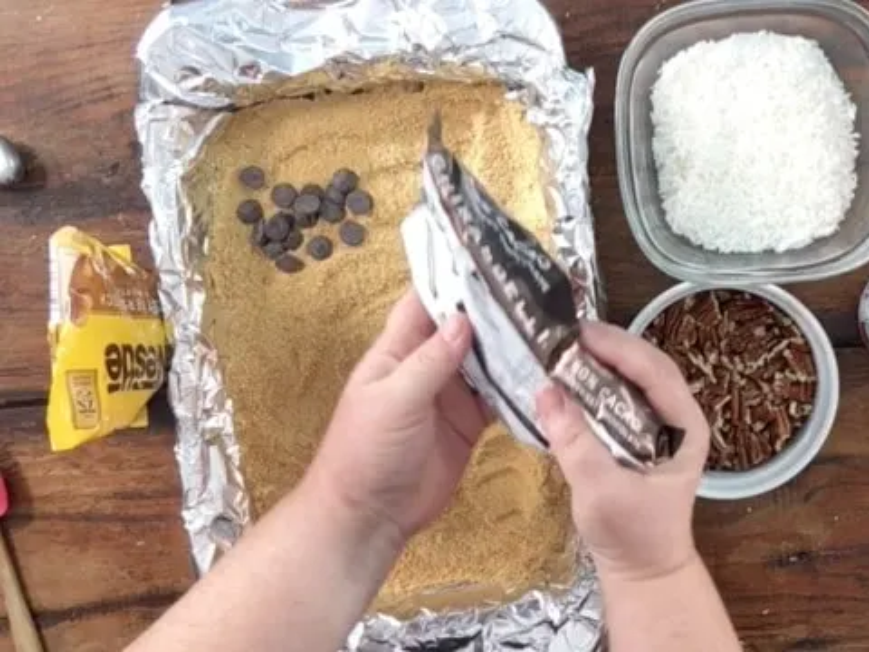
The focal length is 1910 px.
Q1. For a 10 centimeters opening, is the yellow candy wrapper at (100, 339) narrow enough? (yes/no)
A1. yes

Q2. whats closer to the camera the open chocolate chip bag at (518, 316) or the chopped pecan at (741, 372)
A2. open chocolate chip bag

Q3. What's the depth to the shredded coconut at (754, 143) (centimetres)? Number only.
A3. 109.2

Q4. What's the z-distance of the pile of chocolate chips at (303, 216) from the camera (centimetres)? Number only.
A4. 111.2

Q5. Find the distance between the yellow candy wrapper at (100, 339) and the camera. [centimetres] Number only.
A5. 105.3

